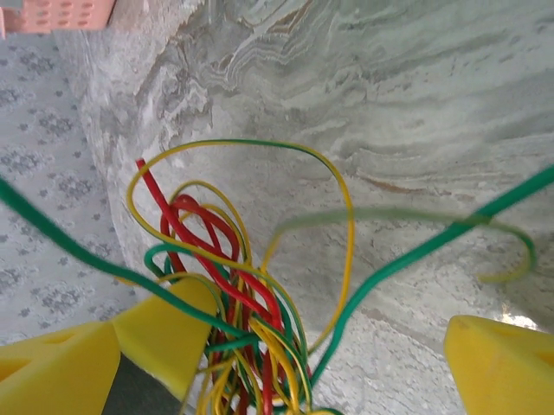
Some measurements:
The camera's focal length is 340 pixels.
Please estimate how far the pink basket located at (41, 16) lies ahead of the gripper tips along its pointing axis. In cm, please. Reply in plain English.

The gripper's remaining advance to be level with the pink basket located at (41, 16) is 23.8 cm.

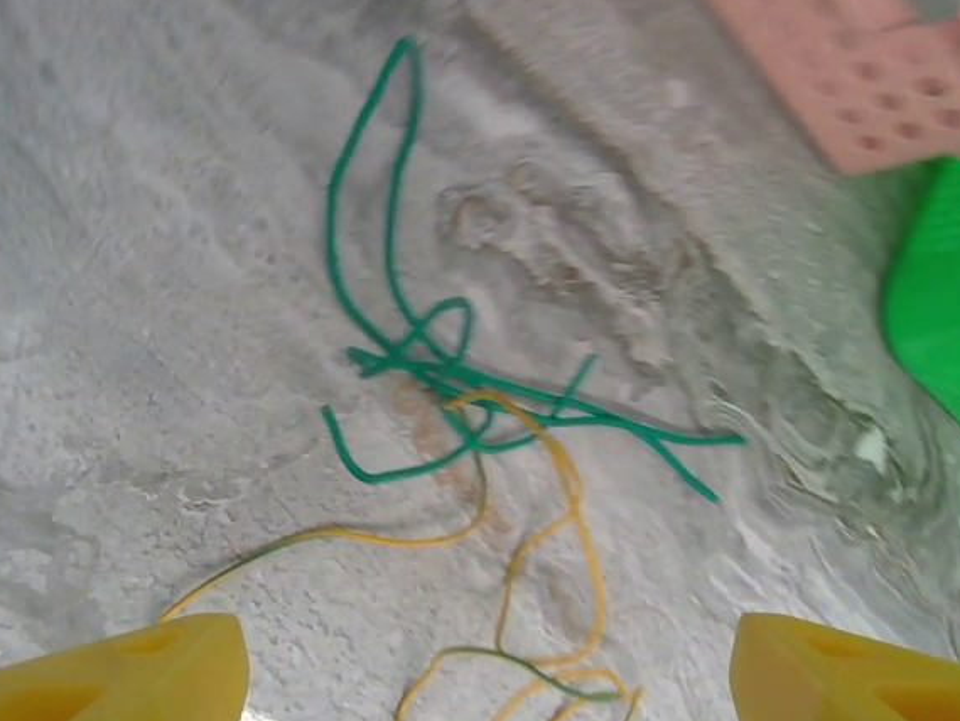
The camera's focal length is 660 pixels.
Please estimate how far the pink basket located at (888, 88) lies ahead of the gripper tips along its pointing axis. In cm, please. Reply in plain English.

The gripper's remaining advance to be level with the pink basket located at (888, 88) is 18.5 cm.

